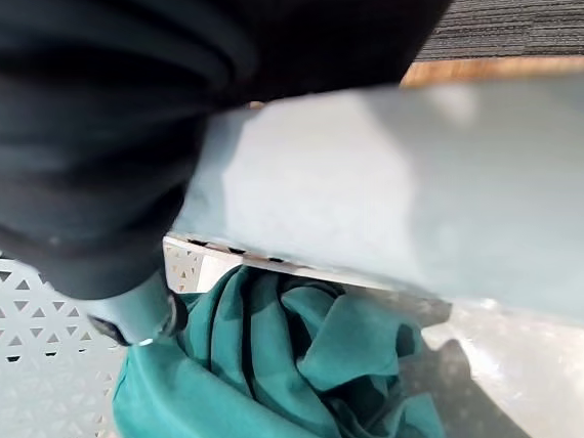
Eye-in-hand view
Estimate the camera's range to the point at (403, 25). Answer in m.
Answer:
0.076
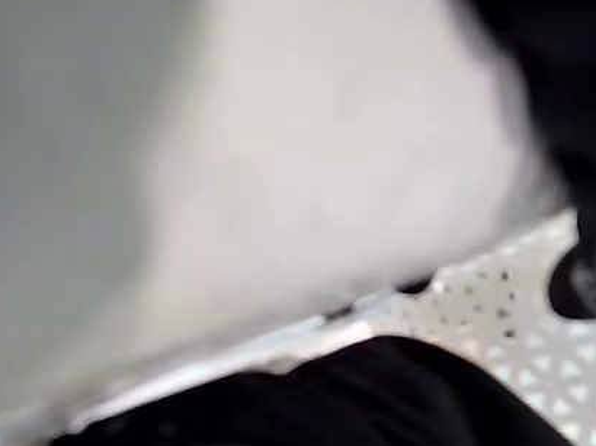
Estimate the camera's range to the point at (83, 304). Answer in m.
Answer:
0.058
